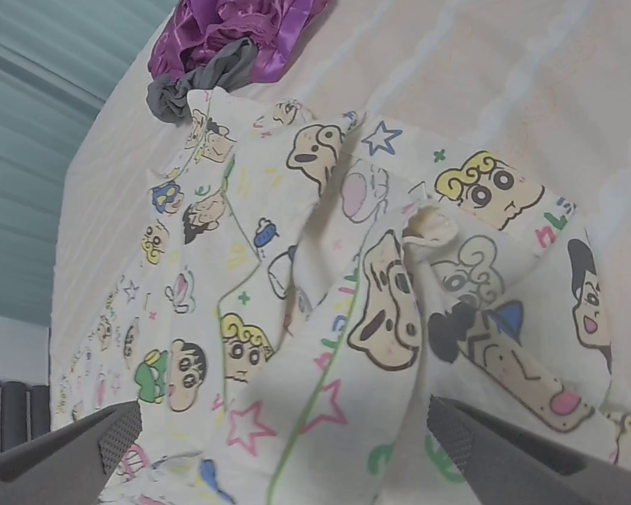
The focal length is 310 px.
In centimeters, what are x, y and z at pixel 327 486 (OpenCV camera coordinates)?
(0.7, 8.8, 9.9)

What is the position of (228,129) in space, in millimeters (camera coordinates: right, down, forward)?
(-79, -115, 267)

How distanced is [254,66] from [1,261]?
2050mm

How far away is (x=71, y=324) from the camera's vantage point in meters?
0.43

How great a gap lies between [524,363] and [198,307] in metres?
0.20

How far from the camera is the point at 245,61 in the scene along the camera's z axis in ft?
0.92

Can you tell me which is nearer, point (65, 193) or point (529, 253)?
point (529, 253)

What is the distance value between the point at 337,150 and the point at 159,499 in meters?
0.28

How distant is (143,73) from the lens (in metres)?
0.69

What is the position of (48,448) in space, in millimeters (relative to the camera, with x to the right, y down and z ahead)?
(-55, 42, 43)

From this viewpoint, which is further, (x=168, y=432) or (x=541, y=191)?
(x=168, y=432)

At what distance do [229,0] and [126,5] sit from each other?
133.0 centimetres

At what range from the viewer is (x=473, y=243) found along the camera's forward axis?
5.24 inches

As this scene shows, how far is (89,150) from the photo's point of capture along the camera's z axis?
2.620ft

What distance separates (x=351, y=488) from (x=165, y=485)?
0.539 feet

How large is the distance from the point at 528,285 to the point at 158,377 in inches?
10.49

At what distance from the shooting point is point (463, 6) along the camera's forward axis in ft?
0.59

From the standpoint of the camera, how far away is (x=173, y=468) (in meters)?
0.17

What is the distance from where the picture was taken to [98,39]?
3.230 ft

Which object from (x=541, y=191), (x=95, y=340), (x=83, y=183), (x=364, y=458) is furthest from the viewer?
(x=83, y=183)

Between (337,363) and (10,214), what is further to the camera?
(10,214)

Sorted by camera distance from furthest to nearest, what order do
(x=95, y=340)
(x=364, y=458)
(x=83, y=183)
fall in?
(x=83, y=183), (x=95, y=340), (x=364, y=458)

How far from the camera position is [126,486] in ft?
0.64
